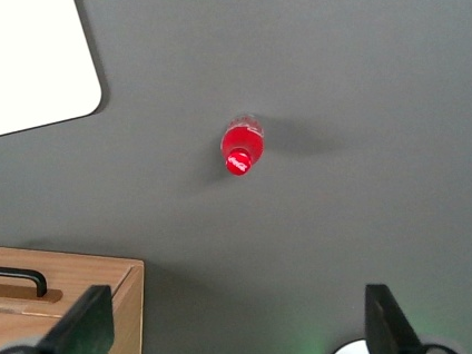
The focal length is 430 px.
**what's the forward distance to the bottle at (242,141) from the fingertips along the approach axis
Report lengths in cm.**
34.8

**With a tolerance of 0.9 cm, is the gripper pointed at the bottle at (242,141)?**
nope

